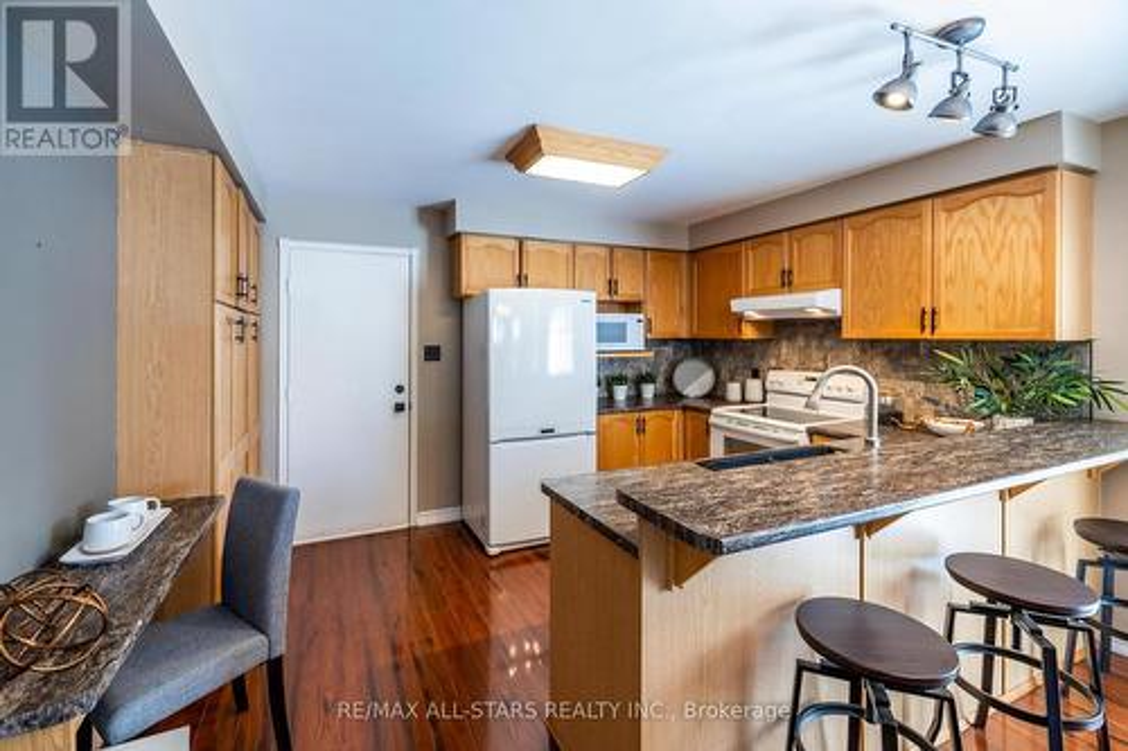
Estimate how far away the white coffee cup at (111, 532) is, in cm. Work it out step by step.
Opposite edges: (82, 532), (143, 521)
Physical span ≈ 18.4 cm
Span in pixels = √((143 − 82)² + (532 − 521)²) = 62 px
Focal length ≈ 520 px
Depth = focal length × physical span ÷ span in pixels = 520 × 18.4 ÷ 62 = 154.3 cm
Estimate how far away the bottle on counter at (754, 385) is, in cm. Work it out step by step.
Opposite edges: (753, 368), (753, 403)
Physical span ≈ 27.8 cm
Span in pixels = 403 − 368 = 35 px
Depth = focal length × physical span ÷ span in pixels = 520 × 27.8 ÷ 35 = 413.0 cm
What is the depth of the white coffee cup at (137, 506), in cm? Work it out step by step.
Opposite edges: (107, 504), (162, 506)
Physical span ≈ 18.7 cm
Span in pixels = √((162 − 107)² + (506 − 504)²) = 55 px
Depth = focal length × physical span ÷ span in pixels = 520 × 18.7 ÷ 55 = 176.8 cm
